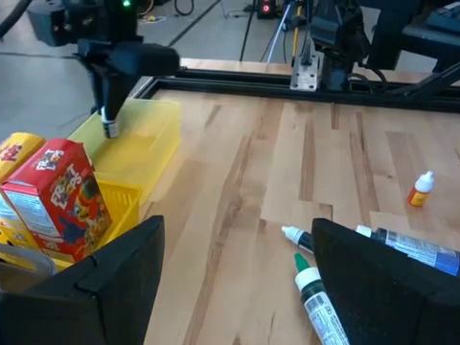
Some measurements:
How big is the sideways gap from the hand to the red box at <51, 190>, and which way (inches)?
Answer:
6.1 inches to the left
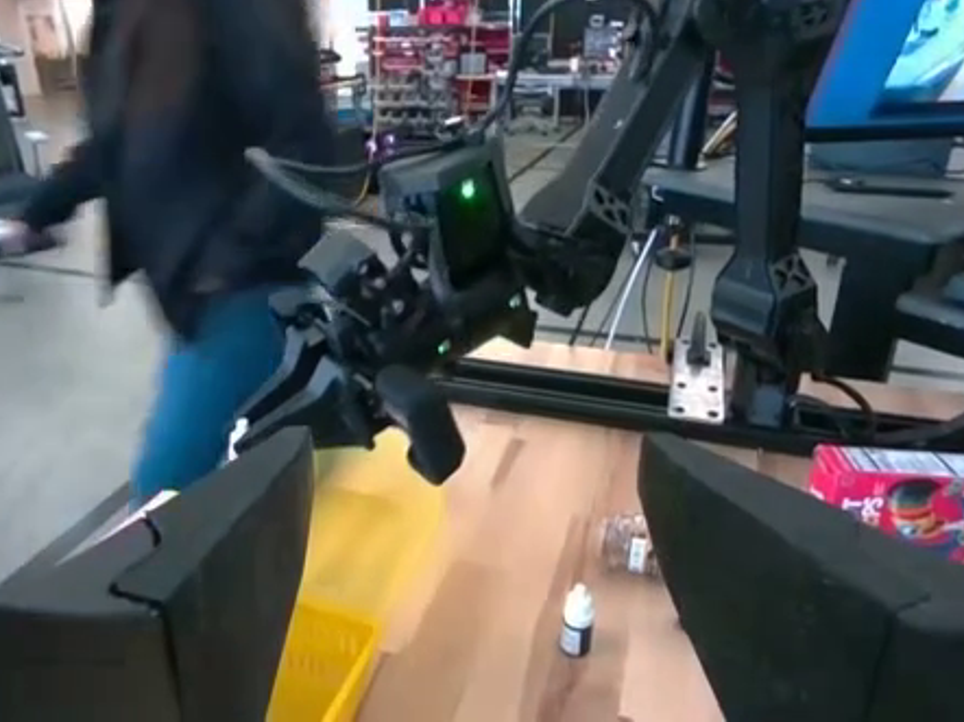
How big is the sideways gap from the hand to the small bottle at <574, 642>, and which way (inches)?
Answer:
3.5 inches to the right
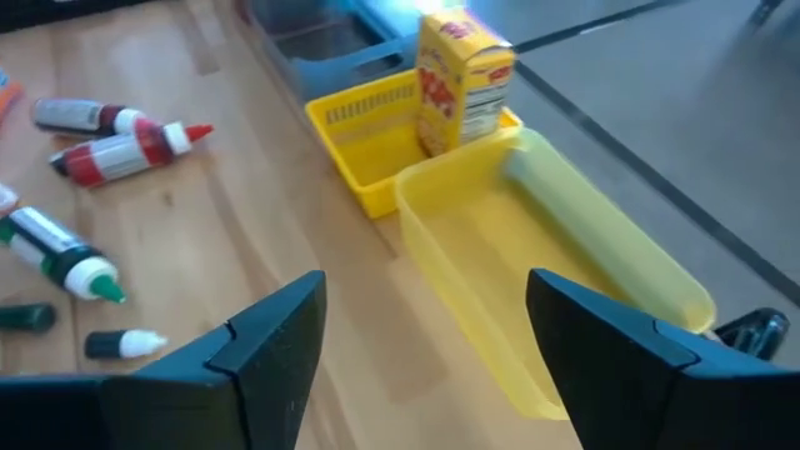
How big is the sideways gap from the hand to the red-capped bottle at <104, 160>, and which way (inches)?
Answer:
10.3 inches to the left
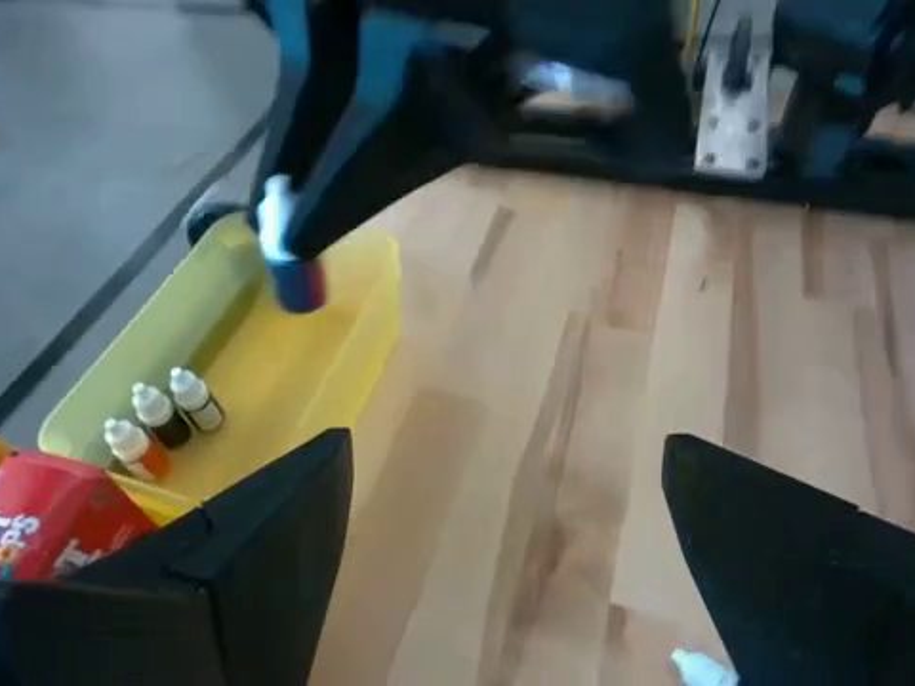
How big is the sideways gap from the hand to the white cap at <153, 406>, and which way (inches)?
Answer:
6.8 inches to the left
